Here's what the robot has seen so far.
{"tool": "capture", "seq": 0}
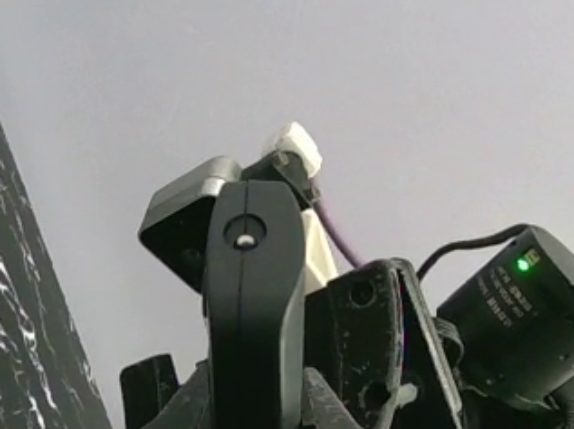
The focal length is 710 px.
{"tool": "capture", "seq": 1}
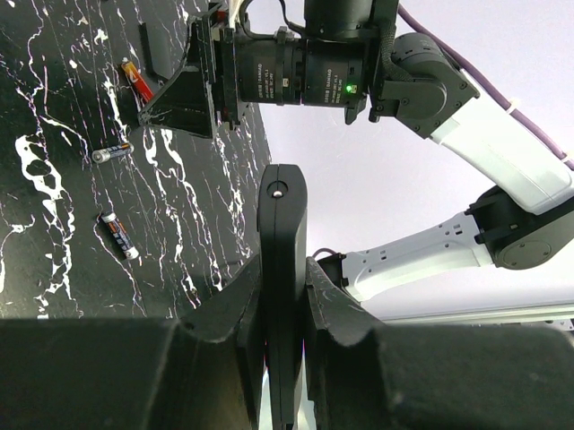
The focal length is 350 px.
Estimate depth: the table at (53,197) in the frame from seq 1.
23.4 centimetres
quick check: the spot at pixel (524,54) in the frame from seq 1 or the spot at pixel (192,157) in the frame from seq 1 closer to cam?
The spot at pixel (192,157) in the frame from seq 1
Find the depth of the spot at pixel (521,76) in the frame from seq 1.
68.8 centimetres
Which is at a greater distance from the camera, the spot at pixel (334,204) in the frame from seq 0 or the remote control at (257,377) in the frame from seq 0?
The spot at pixel (334,204) in the frame from seq 0
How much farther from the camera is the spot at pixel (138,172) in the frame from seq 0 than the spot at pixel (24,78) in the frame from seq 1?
54.9 centimetres
